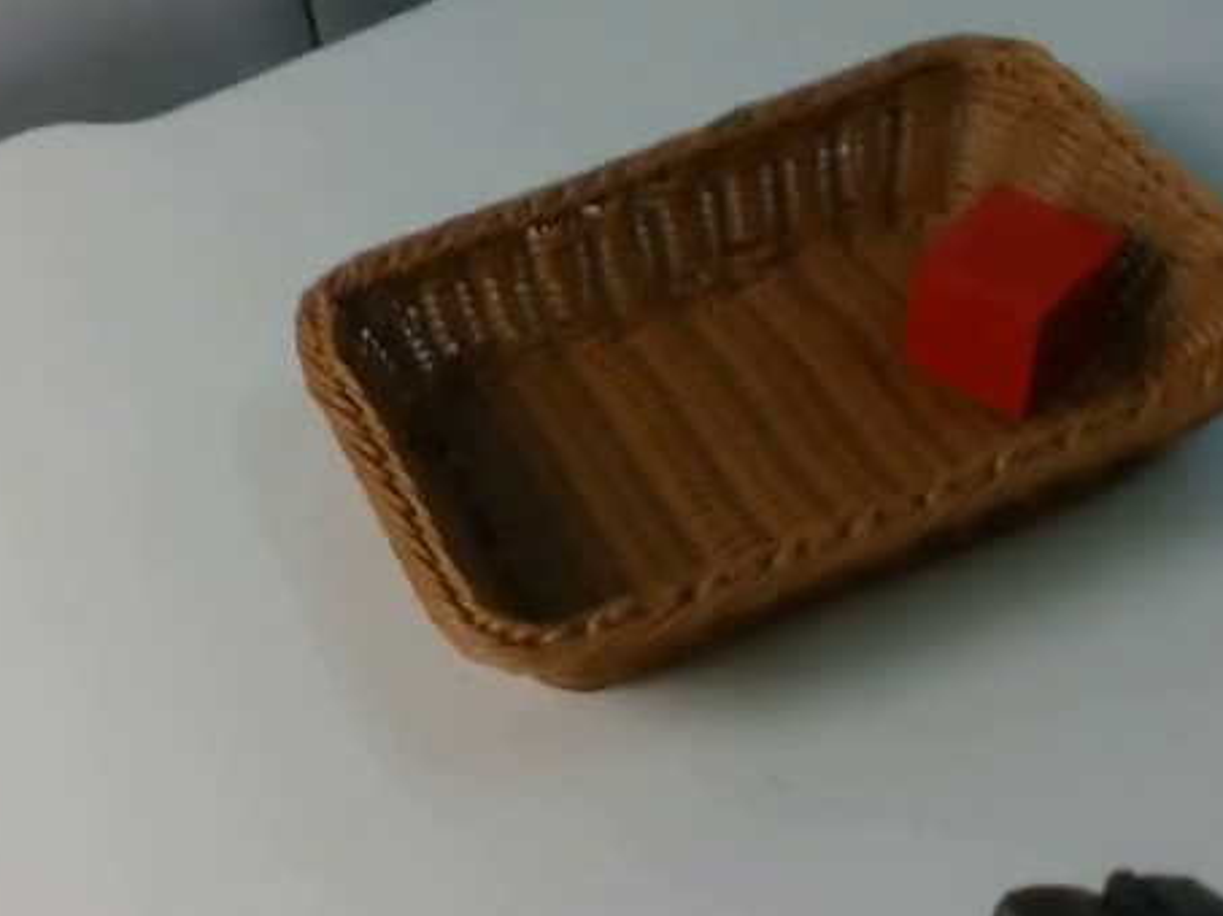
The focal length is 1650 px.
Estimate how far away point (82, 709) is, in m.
0.558
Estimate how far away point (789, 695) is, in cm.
52.6
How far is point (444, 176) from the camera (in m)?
0.717
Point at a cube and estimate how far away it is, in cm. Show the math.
Location: (1011, 303)
Edges: (965, 393), (1058, 207)
Apparent size = √((1058 - 965)² + (393 - 207)²) = 208 px
True size ≈ 7.1 cm
Distance = focal length · true size / apparent size = 1650 · 7.1 / 208 = 56.3 cm
